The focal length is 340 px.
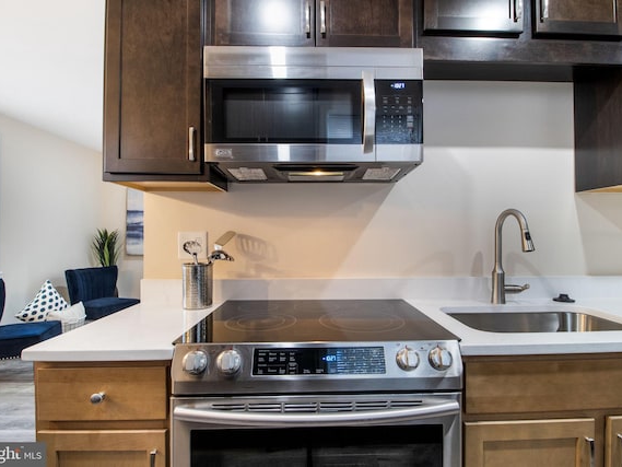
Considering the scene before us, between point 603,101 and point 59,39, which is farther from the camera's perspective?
point 59,39

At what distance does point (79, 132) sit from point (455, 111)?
4571 mm

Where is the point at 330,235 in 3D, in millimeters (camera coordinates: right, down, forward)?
(98, 11, 1664)

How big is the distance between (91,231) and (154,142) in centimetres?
466

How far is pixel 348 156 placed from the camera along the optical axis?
4.00 feet

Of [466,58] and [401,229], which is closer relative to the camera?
[466,58]

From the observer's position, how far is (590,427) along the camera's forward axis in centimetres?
101

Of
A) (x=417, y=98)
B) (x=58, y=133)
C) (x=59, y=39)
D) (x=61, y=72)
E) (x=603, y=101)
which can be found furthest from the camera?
(x=58, y=133)

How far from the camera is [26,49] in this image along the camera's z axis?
7.95 ft

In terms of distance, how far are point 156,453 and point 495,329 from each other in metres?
1.38

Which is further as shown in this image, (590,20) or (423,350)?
(590,20)

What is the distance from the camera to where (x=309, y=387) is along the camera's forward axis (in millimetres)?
965

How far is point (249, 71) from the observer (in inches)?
48.1

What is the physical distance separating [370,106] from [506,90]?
0.96m

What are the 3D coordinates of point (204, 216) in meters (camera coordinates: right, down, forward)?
(-0.51, -0.08, 1.66)

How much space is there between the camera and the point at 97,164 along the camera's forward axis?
5333 millimetres

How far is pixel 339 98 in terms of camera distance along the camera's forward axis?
1.23 metres

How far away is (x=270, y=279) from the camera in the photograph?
64.9 inches

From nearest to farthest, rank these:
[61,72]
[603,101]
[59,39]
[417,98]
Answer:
[417,98] → [603,101] → [59,39] → [61,72]

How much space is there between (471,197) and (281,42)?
1.12 m

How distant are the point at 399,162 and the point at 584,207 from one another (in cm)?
114

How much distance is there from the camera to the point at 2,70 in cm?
275

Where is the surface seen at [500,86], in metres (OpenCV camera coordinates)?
(0.94, -0.72, 1.66)
